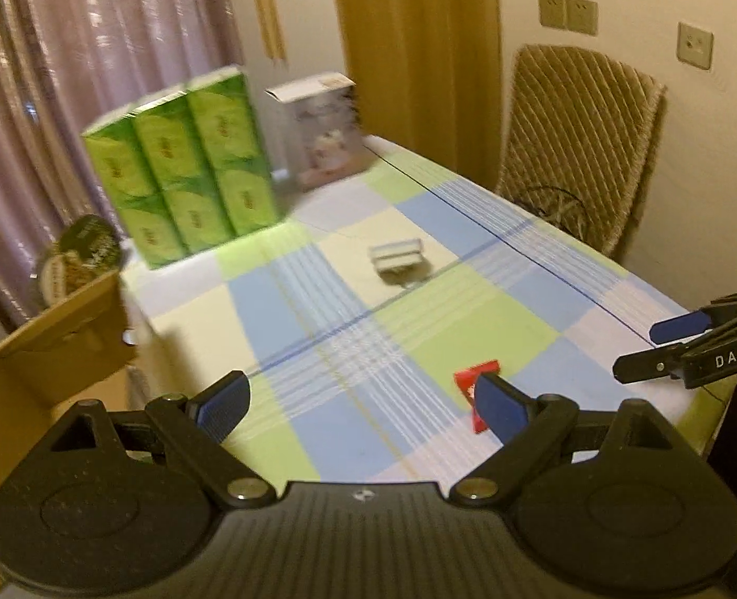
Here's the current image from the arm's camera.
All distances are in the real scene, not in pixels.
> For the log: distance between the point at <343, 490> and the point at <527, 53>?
roughly 39 inches
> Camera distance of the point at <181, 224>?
roughly 21 inches
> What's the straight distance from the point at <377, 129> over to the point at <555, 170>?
roughly 17 inches
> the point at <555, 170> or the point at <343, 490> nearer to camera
the point at <343, 490>
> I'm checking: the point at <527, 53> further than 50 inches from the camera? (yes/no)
no
